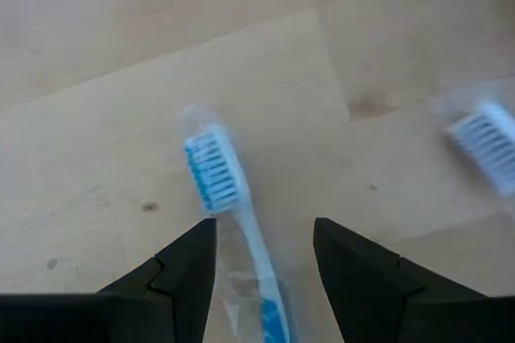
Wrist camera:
how much to nudge the hand left or right for the wrapped blue toothbrush seen at <248, 221>
=> Left 5 mm
how far forward must the claw go to be level with the wrapped blue toothbrush seen at <248, 221>
=> About 7 mm
